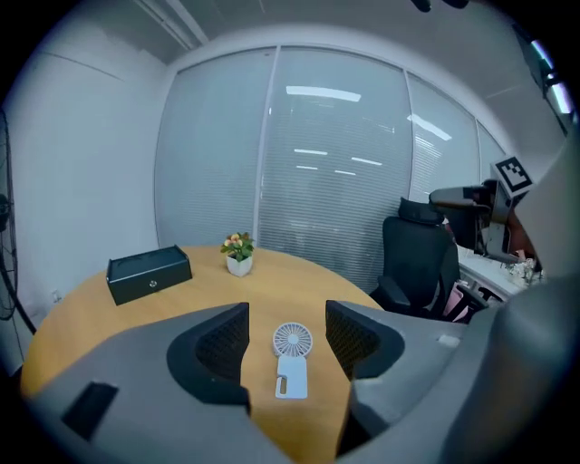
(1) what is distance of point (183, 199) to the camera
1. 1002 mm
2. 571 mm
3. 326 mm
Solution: 1
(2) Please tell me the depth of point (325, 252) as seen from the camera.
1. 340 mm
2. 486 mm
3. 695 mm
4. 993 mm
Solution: 4
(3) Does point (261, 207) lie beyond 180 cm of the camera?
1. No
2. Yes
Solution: 1
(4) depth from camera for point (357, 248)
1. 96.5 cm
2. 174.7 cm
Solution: 1
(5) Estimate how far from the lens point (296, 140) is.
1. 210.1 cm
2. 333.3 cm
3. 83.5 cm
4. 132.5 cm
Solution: 3
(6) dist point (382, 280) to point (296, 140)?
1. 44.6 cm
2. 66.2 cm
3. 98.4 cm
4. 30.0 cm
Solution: 3
